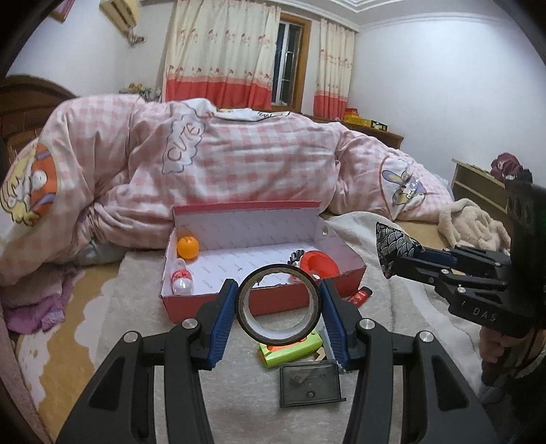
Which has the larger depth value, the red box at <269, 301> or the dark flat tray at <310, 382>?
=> The red box
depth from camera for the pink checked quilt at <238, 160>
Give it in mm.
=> 358 mm
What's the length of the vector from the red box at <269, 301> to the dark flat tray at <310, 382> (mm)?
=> 112 mm
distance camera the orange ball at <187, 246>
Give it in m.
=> 0.325 m
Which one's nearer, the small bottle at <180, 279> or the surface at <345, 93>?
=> The small bottle at <180, 279>
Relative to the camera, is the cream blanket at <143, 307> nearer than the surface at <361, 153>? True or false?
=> True
